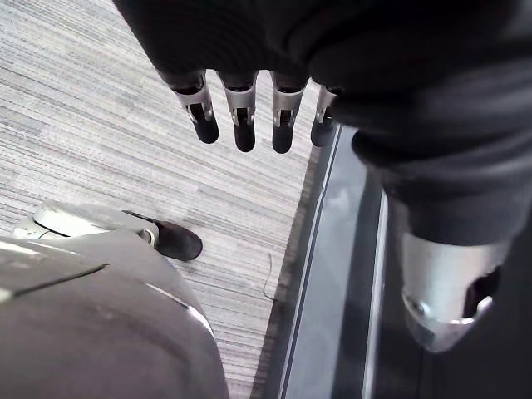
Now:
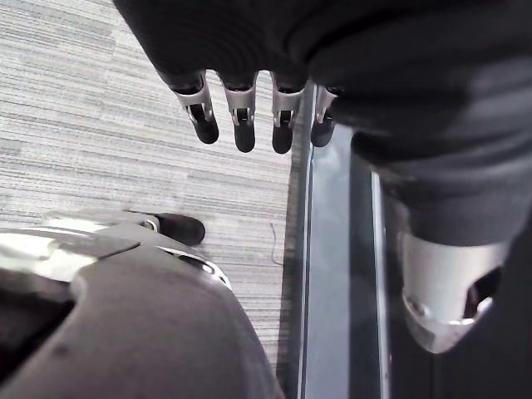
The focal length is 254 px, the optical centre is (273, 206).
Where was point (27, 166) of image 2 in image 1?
[43, 148]
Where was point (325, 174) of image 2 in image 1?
[332, 215]
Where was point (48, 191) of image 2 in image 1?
[56, 176]
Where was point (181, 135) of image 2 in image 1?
[200, 149]
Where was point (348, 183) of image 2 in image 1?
[355, 228]
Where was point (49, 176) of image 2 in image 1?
[61, 162]
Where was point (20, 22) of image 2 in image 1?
[74, 15]
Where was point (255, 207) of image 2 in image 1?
[257, 234]
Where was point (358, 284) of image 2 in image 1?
[349, 336]
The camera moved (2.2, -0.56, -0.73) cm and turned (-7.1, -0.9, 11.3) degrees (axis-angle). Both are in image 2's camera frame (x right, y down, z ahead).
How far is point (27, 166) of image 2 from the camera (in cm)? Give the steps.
In image 1: (43, 148)
Lens distortion: small
With the camera's turn undone = (43, 148) rotated by (7.1, 0.9, -11.3) degrees = (34, 162)
Parallax in x = 34 − 27 = 7 px, too small to triangulate
Depth ≈ 49.6 cm
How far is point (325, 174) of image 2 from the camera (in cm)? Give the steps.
In image 1: (332, 215)
Lens distortion: small
With the camera's turn undone = (332, 215) rotated by (7.1, 0.9, -11.3) degrees = (334, 171)
Parallax in x = 334 − 325 = 9 px, too small to triangulate
Depth ≈ 57.0 cm
